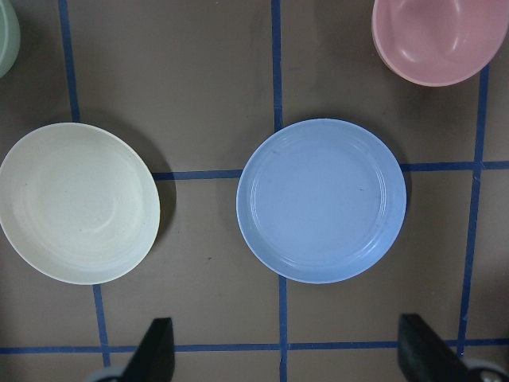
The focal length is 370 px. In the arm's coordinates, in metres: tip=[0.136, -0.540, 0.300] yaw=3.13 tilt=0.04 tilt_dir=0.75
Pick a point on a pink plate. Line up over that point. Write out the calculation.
Pink plate: at (435, 43)
Spot straight below the gripper: (273, 204)
Offset right in the picture ≈ 0.186 m
Offset up in the picture ≈ 0.182 m
Picture right, in the arm's axes = (cos(yaw), sin(yaw)) = (cos(3.13), sin(3.13)) = (-1.000, 0.012)
Picture up, in the arm's axes = (-sin(yaw), cos(yaw)) = (-0.012, -1.000)
Move = offset right × picture right + offset up × picture up = 0.186 × (-1.000, 0.012) + 0.182 × (-0.012, -1.000) = (-0.188, -0.180) m
Goal = tip + move = (0.136, -0.540) + (-0.188, -0.180) = (-0.052, -0.720) m
Distance to move = √((-0.188)² + (-0.180)²) = 0.260 m
Lined up before the move (within 0.02 m)? 0.260 ≥ 0.02, so no
